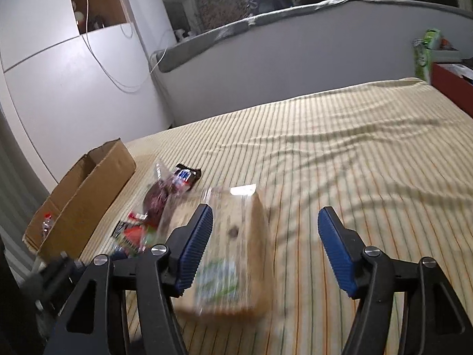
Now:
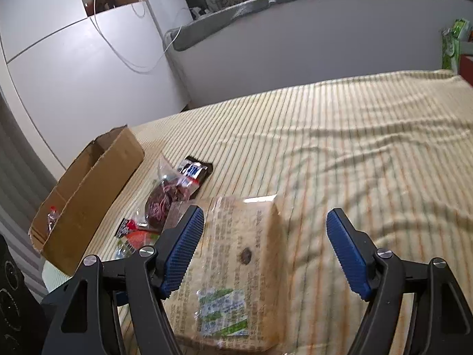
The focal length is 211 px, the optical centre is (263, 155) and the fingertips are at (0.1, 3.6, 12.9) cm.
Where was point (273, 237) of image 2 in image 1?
[256, 217]
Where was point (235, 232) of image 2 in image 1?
[224, 213]
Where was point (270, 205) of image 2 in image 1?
[252, 193]
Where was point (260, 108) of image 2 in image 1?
[241, 122]
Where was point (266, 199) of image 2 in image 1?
[249, 187]
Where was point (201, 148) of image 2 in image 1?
[190, 157]
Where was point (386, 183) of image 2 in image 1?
[353, 172]
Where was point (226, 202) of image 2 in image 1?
[216, 190]
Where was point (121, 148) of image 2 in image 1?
[115, 158]
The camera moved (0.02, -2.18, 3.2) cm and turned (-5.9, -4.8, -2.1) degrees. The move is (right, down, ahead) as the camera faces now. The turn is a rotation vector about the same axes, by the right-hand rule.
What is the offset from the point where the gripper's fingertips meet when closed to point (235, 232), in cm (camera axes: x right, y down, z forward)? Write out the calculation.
Same point in image 1: (224, 213)
Lens distortion: small
Corrected for the turn = (224, 213) rotated by (5.9, 4.8, 2.1) degrees = (241, 189)
Shift in y = 189 - 232 = -43 px
Pixels from centre = 189 - 155 = 34 px
Depth = (focal length * move down - pixels from centre * move ahead) / shift = (211 * (-2.18) - 34 * 3.2) / (-43) = (-459.98 - 108.8) / (-43) = -568.78 / (-43) = 13.2 cm
Right of the camera ≈ -1.8 cm
Down from the camera ≈ 5.0 cm
From the fingertips = (right, down, depth) - fingertips = (-1.8, 5.0, 13.2) - (0.1, 3.6, 12.9) = (-1.9, 1.4, 0.3) cm
Between the fingers? maybe
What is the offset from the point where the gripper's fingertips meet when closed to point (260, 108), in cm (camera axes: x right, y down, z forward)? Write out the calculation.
Same point in image 1: (241, 122)
Lens distortion: small
Corrected for the turn = (241, 122) rotated by (5.9, 4.8, 2.1) degrees = (260, 99)
Shift in y = 99 - 108 = -9 px, too small to triangulate
Depth ≈ 31.5 cm
Right of the camera ≈ -0.5 cm
Down from the camera ≈ -7.2 cm
From the fingertips = (right, down, depth) - fingertips = (-0.5, -7.2, 31.5) - (0.1, 3.6, 12.9) = (-0.6, -10.8, 18.6) cm
Between the fingers? no
